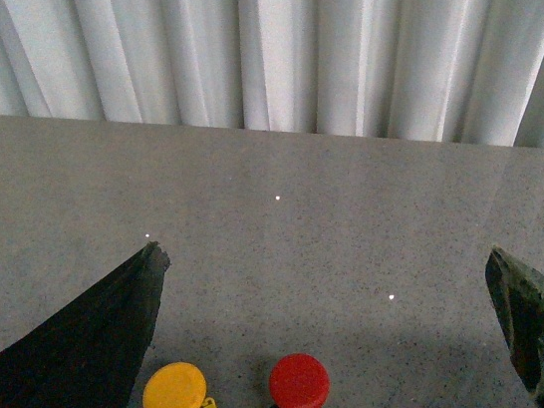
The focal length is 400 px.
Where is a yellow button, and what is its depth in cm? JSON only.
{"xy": [174, 389], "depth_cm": 23.9}
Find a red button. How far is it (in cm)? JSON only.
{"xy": [298, 381], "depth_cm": 24.5}
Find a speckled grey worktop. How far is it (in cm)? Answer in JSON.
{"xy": [366, 200], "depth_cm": 54.2}
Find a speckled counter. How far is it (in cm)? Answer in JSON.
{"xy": [286, 229], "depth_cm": 48.4}
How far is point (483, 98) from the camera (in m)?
0.663
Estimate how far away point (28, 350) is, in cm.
6.5
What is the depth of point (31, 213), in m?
0.516
